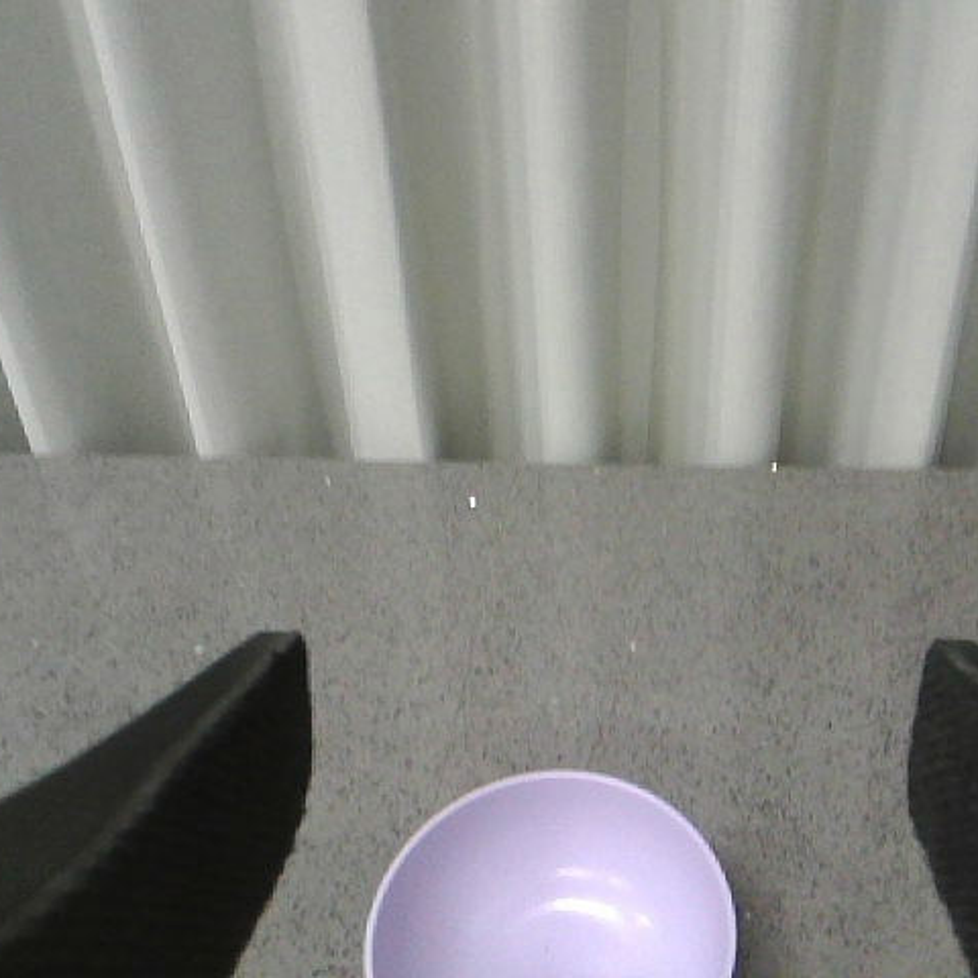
[request] Which vertical way does the arm shift, in its camera's picture, to aim straight at the lavender bowl?
[reply] down
[request] Where's the lavender bowl relative to the claw, left or right?
[reply] left
[request] Looking down the gripper's axis, how far ahead of the tips is the lavender bowl?
[reply] 23.8 cm
